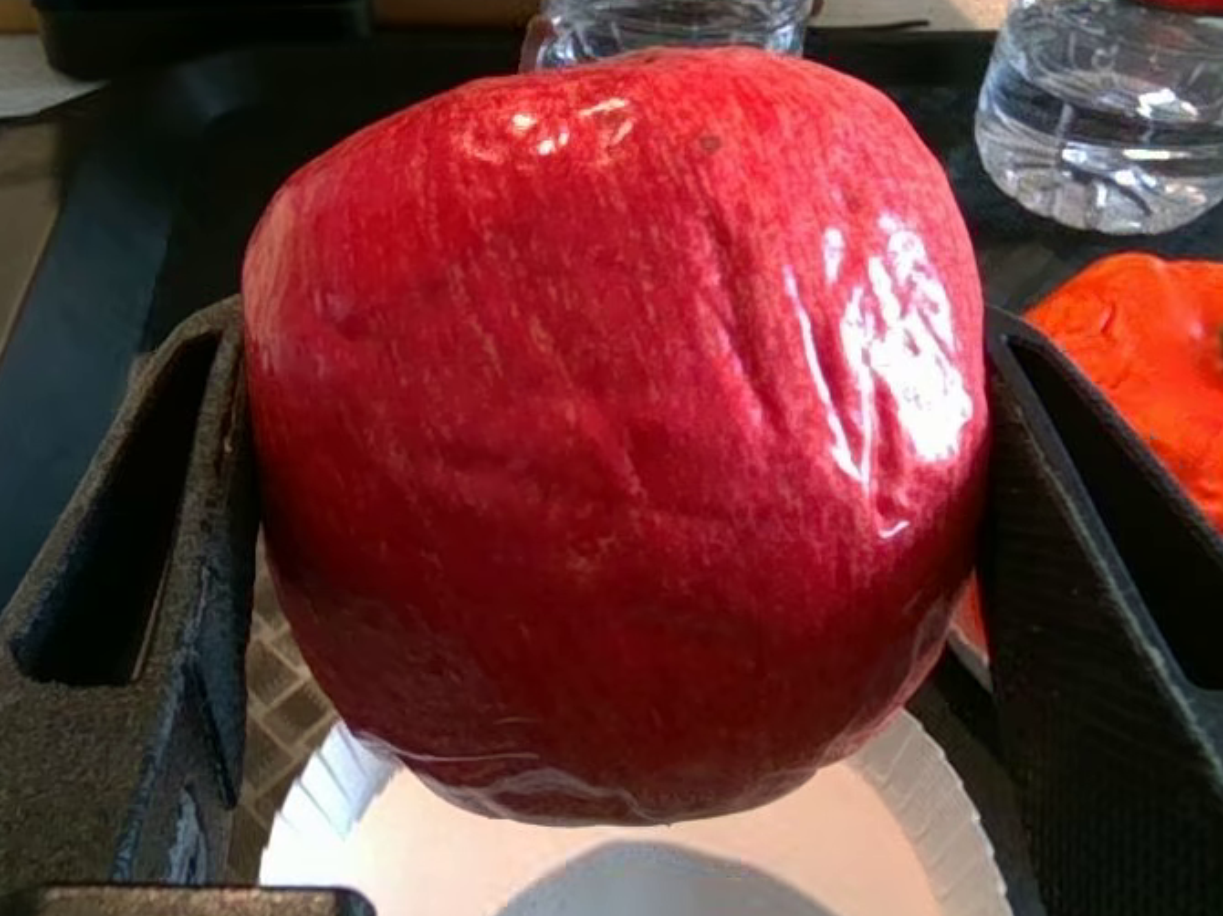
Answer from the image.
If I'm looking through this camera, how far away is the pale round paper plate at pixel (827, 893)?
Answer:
6.6 in, roughly.
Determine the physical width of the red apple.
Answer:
I'd put it at 2.3 in.
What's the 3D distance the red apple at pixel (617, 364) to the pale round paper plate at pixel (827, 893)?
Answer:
Best guess: 4.7 in.
